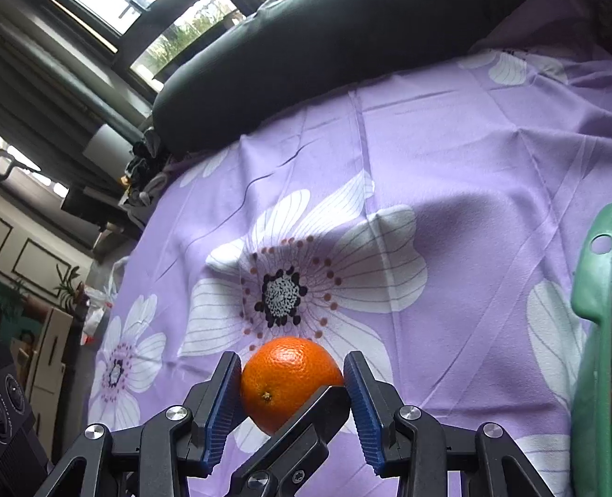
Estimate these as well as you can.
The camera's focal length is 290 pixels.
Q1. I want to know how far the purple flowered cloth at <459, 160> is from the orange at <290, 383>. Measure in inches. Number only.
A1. 9.2

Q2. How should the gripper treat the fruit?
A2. Grip gently, don't squeeze it.

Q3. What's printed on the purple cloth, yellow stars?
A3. No, the cloth is printed with large white flowers.

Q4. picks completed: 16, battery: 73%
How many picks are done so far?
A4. 16 picks have been completed.

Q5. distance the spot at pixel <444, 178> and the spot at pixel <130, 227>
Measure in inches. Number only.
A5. 57.4

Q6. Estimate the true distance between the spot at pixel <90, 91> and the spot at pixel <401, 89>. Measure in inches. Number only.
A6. 49.0

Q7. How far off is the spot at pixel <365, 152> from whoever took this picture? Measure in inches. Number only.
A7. 11.4

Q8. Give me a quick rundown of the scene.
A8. A black gripper is holding an orange fruit above a purple cloth printed with white flowers. A dark padded bolster runs along the far side, and a green plastic item sits at the right edge. Windows and some household clutter are visible in the background at left.

